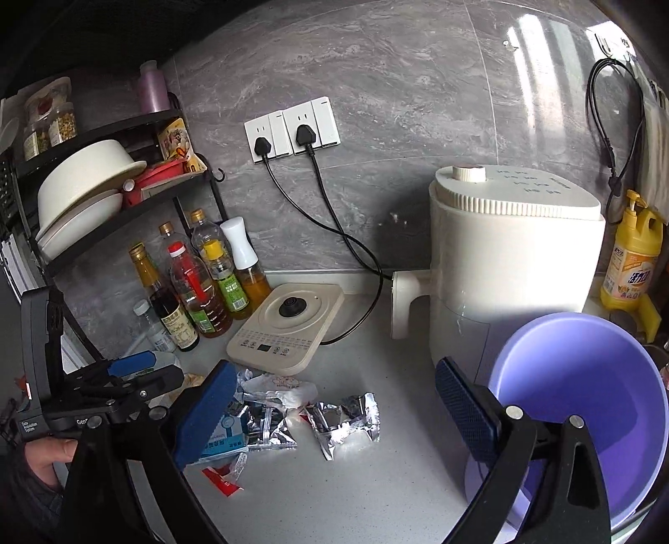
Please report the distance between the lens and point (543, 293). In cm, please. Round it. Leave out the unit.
18

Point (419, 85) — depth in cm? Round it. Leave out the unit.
29

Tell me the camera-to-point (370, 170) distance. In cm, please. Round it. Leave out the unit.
40

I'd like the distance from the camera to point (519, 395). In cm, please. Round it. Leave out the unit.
20

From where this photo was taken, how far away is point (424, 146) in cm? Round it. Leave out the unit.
35

